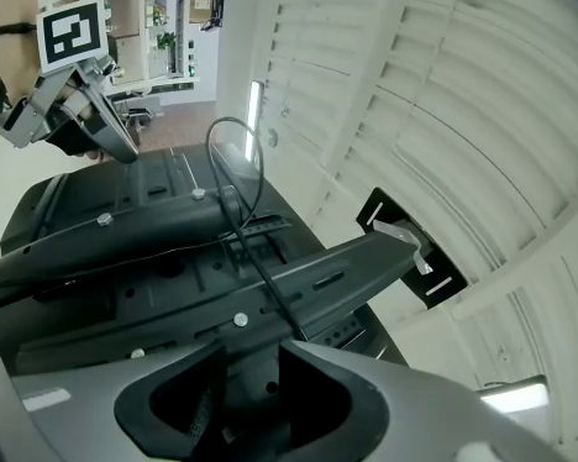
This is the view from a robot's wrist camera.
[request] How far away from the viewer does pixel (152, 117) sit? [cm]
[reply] 428.0 cm.
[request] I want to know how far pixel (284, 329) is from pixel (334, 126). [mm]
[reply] 1644 mm.
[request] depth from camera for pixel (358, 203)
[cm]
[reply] 172.2 cm.
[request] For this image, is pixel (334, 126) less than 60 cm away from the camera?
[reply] Nope.
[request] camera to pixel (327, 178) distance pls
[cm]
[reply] 175.6 cm.
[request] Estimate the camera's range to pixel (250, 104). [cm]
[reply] 186.3 cm.
